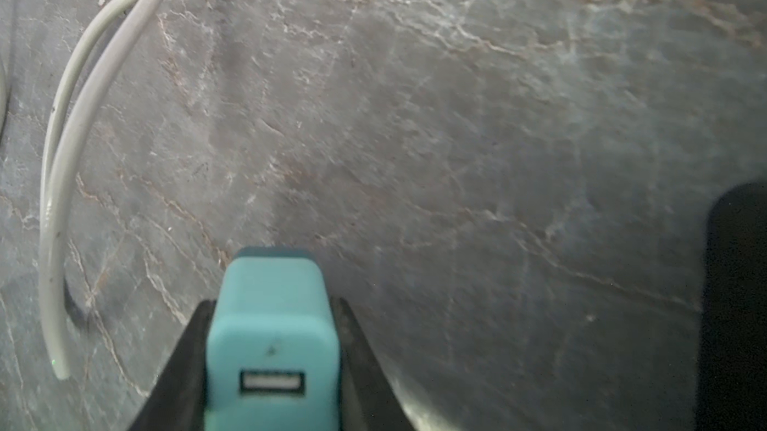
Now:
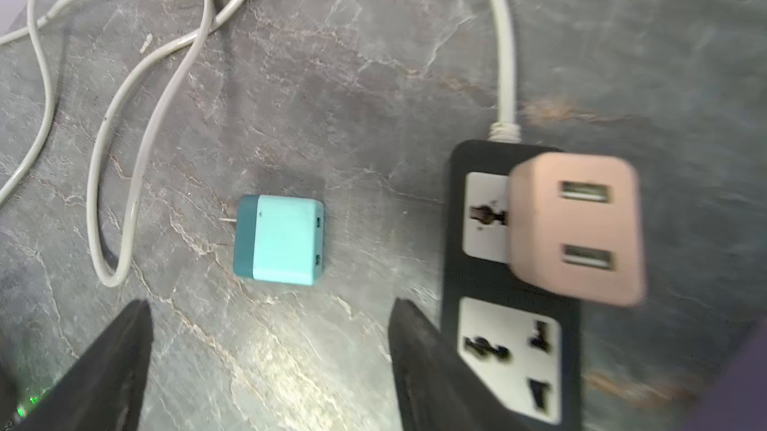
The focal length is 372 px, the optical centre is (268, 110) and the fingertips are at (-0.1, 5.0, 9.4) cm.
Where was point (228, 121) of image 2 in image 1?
[223, 110]
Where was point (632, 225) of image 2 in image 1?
out of view
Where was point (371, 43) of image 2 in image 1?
out of view
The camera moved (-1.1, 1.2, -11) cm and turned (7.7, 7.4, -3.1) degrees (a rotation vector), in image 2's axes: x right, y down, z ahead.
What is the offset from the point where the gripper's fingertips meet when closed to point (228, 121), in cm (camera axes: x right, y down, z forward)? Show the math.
In image 1: (223, 110)
Lens distortion: small
With the camera's turn undone = (223, 110) rotated by (-7.7, -7.4, 3.1) degrees = (171, 157)
Disparity in x = 171 - 228 = -57 px
Pixels from centre = 171 - 268 = -97 px
Depth = (focal length * move right - pixels from centre * move ahead) / disparity = (372 * (-1.1) - (-97) * (-11)) / (-57) = (-409.2 - 1067) / (-57) = -1476.2 / (-57) = 25.9 cm
Right of the camera = (x - centre x) * depth / focal length = (228 - 268) * 25.9 / 372 = -2.8 cm
Down from the camera = (y - centre y) * depth / focal length = (121 - 110) * 25.9 / 372 = 0.8 cm
Offset = (right, down, depth) - fingertips = (-2.8, 0.8, 25.9) - (-0.1, 5.0, 9.4) = (-2.7, -4.2, 16.5) cm
Between the fingers? no
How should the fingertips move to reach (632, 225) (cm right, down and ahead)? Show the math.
In image 1: out of view, so can't triangulate
Depth ≈ 10.9 cm
Right of the camera ≈ 10.7 cm
Down from the camera ≈ 3.2 cm
Offset = (right, down, depth) - fingertips = (10.7, 3.2, 10.9) - (-0.1, 5.0, 9.4) = (10.8, -1.8, 1.5) cm
Between the fingers? no
